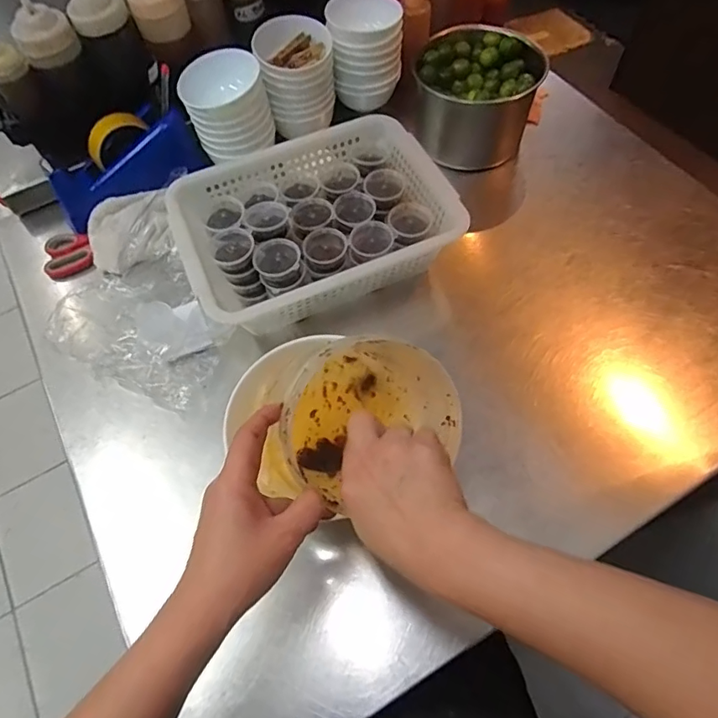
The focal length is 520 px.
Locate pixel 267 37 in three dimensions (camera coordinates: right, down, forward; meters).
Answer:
(-0.125, -0.438, 0.711)

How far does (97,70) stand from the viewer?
677mm

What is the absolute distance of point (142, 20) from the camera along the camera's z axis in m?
0.661

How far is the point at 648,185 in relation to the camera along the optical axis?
2.377 feet

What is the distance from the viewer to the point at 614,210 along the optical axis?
2.322ft

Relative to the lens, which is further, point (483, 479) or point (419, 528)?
point (483, 479)

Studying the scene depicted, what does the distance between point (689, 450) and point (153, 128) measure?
75.4 centimetres

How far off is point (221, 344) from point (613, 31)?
8.191ft

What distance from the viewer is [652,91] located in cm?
198.3

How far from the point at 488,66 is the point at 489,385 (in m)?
0.453

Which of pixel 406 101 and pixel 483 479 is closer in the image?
pixel 483 479

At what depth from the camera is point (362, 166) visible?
0.667m

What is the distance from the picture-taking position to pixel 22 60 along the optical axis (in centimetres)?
63.4

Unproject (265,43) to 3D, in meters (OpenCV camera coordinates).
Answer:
(-0.127, -0.429, 0.709)

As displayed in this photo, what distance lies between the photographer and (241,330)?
24.58 inches

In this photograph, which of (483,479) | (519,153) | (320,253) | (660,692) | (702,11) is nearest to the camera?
(660,692)

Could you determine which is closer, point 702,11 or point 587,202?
point 587,202

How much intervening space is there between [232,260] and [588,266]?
1.451 ft

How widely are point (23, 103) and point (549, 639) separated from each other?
80.4cm

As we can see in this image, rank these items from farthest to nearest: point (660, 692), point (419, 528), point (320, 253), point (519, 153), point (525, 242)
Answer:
point (519, 153), point (525, 242), point (320, 253), point (419, 528), point (660, 692)

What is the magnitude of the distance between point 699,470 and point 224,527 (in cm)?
47.7

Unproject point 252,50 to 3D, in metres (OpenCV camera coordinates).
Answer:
(-0.142, -0.413, 0.700)

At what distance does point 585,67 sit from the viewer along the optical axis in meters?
2.190
